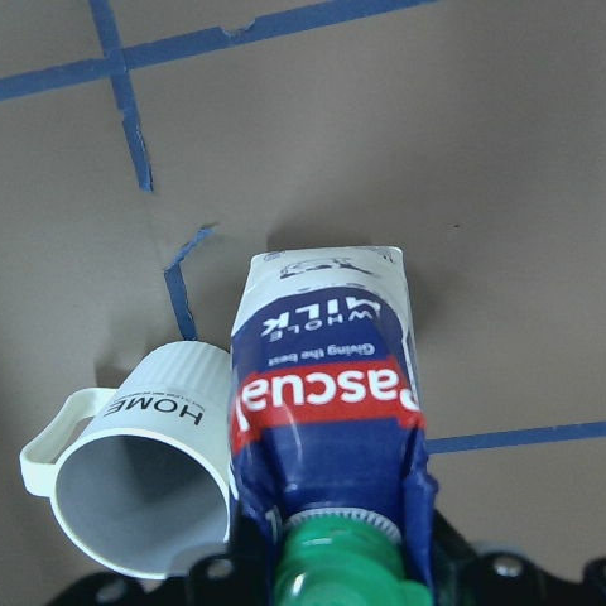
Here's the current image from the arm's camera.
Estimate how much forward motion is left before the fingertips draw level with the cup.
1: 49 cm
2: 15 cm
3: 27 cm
2
